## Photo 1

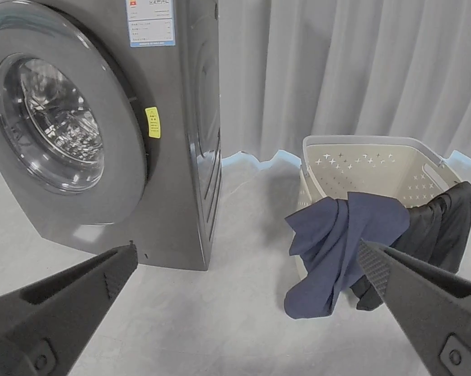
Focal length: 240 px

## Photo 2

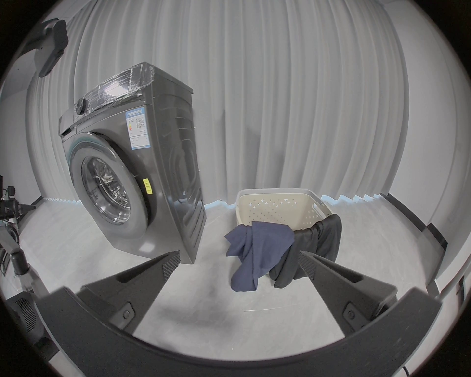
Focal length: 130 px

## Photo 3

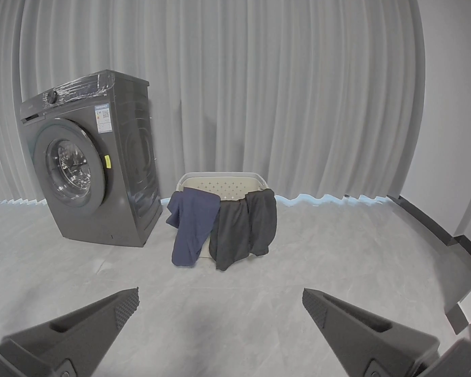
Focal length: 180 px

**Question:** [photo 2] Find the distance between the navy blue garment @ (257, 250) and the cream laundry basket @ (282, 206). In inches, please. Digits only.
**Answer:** 13.3

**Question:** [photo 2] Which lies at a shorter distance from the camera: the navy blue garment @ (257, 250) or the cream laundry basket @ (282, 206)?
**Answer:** navy blue garment

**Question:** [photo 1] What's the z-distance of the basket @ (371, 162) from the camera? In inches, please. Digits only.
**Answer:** 24.6

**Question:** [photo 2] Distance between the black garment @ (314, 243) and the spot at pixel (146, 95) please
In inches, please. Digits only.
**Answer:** 27.0

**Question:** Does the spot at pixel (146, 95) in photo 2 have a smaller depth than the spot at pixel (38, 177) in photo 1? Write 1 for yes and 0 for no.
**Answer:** 1

